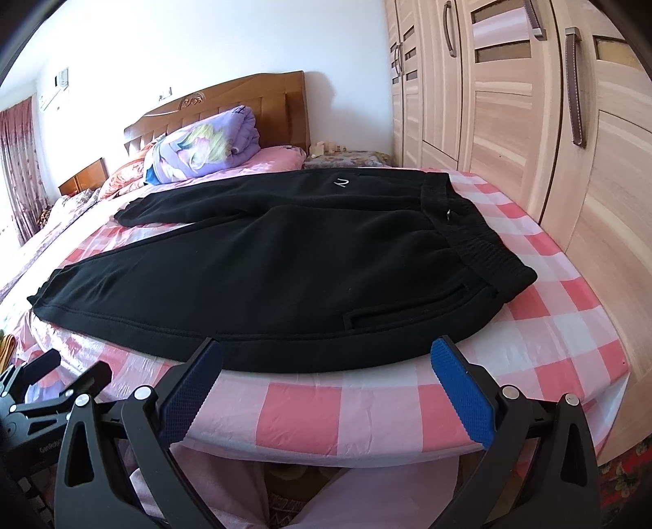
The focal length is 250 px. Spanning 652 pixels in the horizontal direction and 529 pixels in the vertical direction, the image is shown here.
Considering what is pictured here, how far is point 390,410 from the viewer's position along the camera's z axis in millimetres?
156

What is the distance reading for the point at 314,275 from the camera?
0.848ft

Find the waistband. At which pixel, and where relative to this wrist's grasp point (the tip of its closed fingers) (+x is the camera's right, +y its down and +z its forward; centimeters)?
[477,244], offset (17.6, -6.8, 12.4)

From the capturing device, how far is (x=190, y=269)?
0.298m

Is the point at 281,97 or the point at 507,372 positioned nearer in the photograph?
the point at 507,372

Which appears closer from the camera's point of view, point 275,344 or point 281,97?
point 275,344

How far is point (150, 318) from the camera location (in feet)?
0.775

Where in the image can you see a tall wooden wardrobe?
[530, 114]

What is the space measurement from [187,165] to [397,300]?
1.403 metres

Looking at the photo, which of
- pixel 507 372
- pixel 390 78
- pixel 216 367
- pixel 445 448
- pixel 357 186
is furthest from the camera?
pixel 390 78

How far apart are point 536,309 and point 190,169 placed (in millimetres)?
1512

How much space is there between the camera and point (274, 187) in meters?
0.482

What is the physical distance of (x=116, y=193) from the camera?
133.4 cm

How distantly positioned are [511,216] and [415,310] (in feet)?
1.040

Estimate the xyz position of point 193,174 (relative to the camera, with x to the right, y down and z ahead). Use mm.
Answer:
(-740, -546, 1192)

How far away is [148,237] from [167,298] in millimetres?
252

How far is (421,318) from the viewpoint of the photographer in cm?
20.1

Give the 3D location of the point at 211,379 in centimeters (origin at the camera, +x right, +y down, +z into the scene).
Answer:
(-4.8, 4.6, 9.1)

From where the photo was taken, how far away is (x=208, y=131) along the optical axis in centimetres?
111.8
